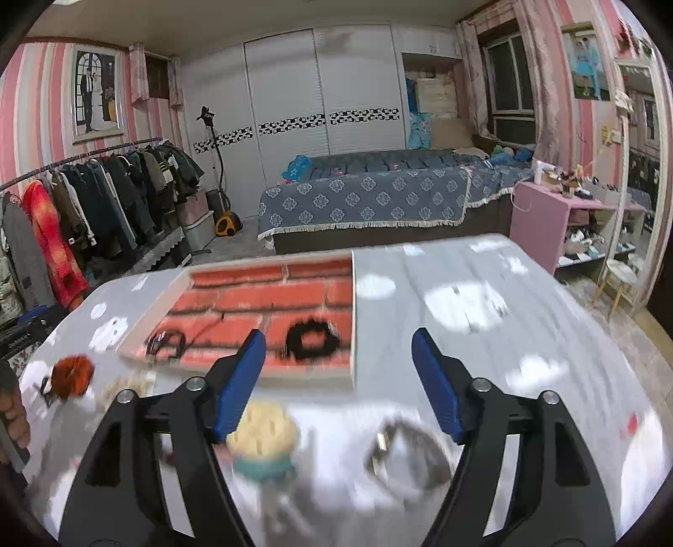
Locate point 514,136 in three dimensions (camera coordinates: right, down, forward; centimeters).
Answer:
(211.1, -154.8, 224.7)

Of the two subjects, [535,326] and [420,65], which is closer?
[535,326]

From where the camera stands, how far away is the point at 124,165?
134.9cm

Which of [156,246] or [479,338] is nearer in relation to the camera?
[479,338]

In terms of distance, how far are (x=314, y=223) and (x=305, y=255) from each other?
1.095 metres

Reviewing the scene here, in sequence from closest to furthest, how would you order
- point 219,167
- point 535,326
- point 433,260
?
point 535,326 < point 433,260 < point 219,167

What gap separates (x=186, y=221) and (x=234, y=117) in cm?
157.8

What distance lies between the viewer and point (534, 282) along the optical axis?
30.8 cm

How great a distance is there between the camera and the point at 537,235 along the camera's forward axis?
1.271 m

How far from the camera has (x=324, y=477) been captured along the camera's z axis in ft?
0.510

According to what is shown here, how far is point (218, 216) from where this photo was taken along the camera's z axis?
122.46 inches

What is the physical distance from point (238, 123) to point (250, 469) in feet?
12.156

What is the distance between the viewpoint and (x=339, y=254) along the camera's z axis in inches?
16.93

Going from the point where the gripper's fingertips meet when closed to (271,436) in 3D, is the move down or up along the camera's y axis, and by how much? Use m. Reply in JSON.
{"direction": "down", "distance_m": 0.095}

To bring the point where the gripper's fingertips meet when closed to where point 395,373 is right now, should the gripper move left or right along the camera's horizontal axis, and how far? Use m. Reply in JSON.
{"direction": "right", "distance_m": 0.058}

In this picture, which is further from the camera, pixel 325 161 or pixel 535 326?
pixel 325 161

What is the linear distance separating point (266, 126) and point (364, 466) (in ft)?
11.827

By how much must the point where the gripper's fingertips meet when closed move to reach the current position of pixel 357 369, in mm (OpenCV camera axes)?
(22, 69, 127)

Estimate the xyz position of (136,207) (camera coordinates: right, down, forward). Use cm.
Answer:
(-147.1, -44.2, 145.8)

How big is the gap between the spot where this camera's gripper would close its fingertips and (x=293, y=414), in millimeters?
140

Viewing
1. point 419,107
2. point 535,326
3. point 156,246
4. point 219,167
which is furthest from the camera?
point 219,167

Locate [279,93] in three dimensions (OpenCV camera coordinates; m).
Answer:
(-0.733, -2.263, 2.774)

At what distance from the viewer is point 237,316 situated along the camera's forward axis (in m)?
0.360

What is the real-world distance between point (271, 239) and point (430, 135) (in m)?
2.757

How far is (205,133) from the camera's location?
294.7cm

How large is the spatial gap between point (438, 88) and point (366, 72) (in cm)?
105.3

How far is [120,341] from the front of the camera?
320 mm
